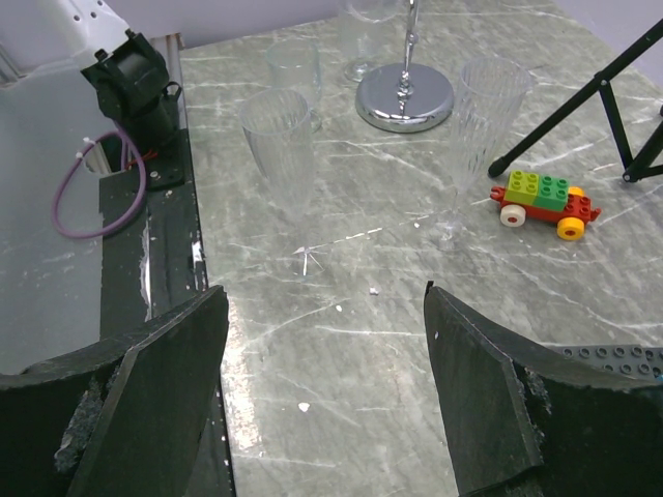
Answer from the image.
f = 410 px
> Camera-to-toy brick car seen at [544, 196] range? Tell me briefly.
Estimated at 450 millimeters.
